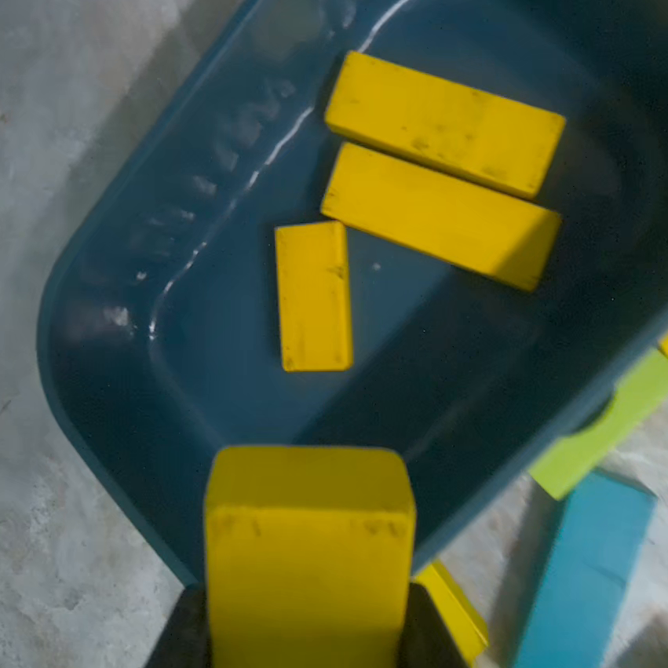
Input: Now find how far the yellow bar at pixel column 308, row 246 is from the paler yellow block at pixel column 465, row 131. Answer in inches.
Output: Approximately 3.0 inches.
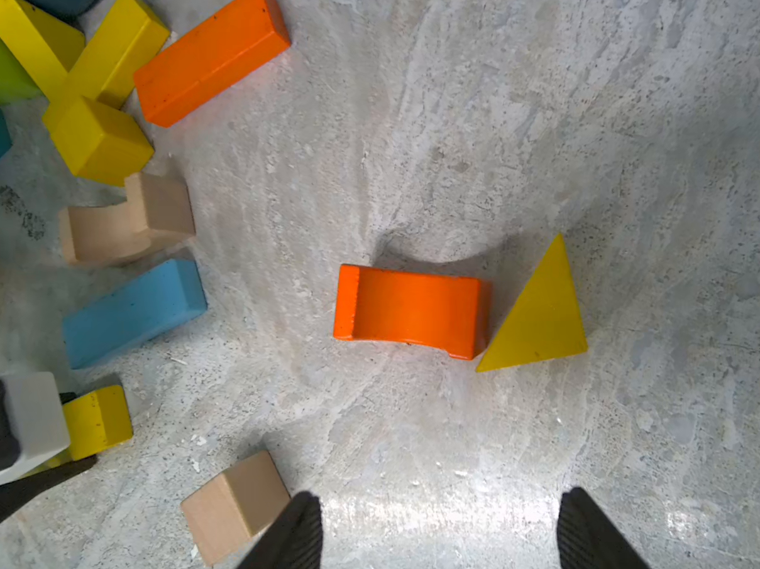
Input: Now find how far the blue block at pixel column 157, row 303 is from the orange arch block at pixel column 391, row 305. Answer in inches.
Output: Approximately 5.2 inches.
